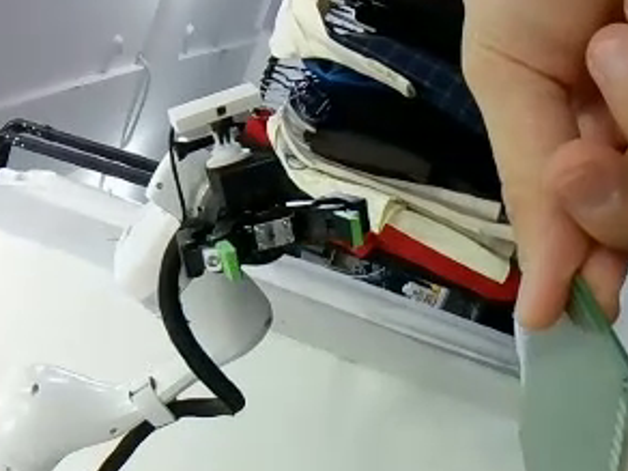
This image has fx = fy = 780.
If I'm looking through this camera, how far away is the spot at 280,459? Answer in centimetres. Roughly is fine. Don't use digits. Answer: one hundred ninety-seven centimetres
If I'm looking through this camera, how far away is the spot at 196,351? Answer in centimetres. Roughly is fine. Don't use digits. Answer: sixty-six centimetres
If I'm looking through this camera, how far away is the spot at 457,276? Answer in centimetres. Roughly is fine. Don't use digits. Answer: two hundred centimetres
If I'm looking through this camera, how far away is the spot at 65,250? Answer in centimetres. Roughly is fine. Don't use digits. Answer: one hundred eighty-nine centimetres
